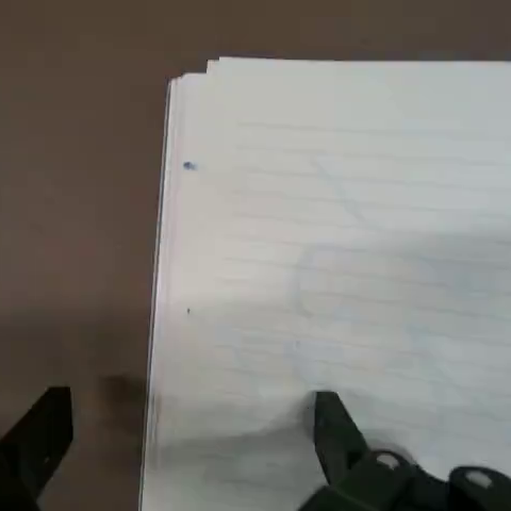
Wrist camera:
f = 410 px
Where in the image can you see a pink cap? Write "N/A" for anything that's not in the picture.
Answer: N/A
